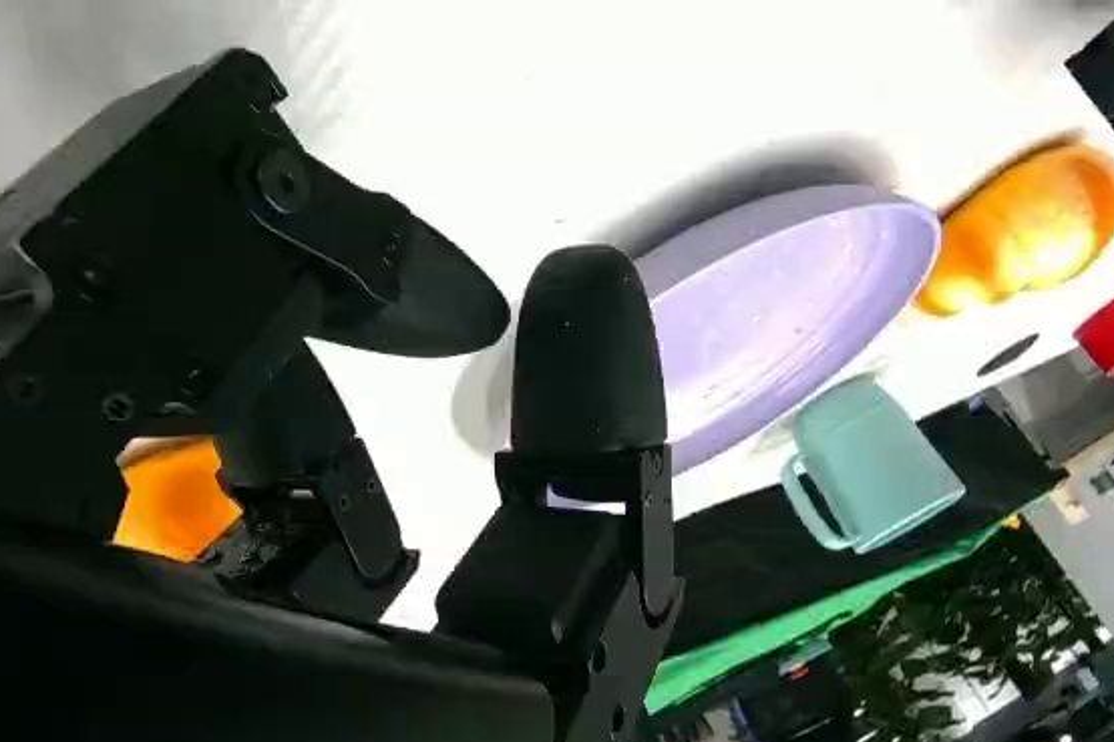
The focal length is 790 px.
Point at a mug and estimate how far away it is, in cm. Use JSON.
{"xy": [869, 469], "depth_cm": 48.3}
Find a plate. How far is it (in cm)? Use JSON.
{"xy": [789, 310], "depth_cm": 35.0}
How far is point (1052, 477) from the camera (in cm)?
116.0
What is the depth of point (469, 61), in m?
0.16
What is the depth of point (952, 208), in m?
0.34
